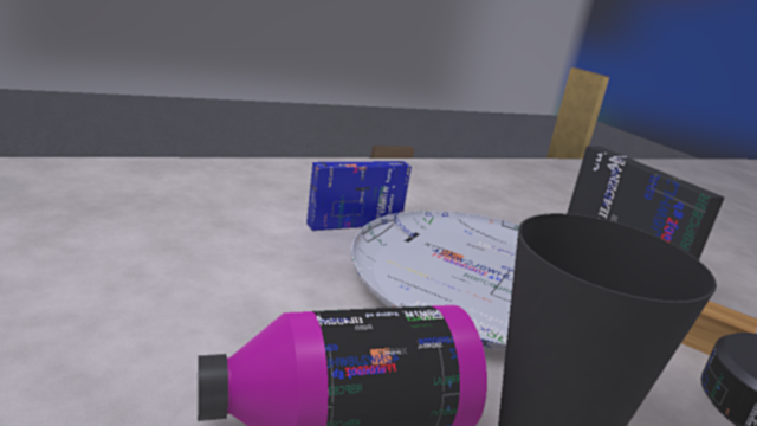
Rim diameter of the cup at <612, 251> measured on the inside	8.7 centimeters
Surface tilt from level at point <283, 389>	64°
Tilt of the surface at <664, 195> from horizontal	90°
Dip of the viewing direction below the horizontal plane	22°
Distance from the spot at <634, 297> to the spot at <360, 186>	32.5 centimeters
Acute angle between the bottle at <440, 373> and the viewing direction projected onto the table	69°
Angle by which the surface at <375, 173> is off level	88°
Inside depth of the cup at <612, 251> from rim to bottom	11.6 centimeters
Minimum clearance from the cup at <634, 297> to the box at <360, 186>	23.9 centimeters
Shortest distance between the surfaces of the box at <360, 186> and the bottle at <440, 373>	20.6 centimeters
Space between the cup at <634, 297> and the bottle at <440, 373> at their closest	1.4 centimeters
